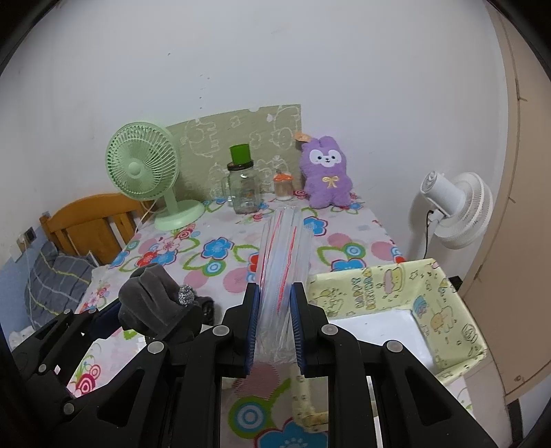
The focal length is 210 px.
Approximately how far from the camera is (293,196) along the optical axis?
0.649m

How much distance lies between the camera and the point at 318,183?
54.4 cm

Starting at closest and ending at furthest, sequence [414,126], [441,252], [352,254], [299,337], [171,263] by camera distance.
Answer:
[299,337], [352,254], [171,263], [414,126], [441,252]

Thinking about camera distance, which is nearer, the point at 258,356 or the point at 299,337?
the point at 299,337

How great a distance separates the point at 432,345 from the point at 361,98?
66.0 cm

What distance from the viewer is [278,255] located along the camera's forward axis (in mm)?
128

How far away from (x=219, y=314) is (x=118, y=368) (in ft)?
0.678

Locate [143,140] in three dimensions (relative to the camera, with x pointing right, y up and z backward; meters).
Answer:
(-0.300, 0.221, -0.384)

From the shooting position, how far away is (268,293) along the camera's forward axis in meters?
0.122

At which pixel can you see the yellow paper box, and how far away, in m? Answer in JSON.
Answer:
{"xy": [448, 310], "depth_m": 0.173}

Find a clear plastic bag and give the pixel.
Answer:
(282, 248)

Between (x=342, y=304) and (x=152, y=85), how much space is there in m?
0.784

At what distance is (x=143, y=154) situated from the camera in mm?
401

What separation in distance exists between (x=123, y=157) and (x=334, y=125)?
60.1 centimetres

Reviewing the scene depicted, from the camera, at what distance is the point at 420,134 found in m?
0.558

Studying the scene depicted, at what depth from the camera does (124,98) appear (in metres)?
0.481

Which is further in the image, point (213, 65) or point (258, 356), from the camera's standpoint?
point (213, 65)

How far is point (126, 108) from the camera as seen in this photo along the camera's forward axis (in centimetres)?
50.4

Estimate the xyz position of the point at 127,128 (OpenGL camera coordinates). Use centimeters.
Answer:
(-34.8, 25.5, -36.7)
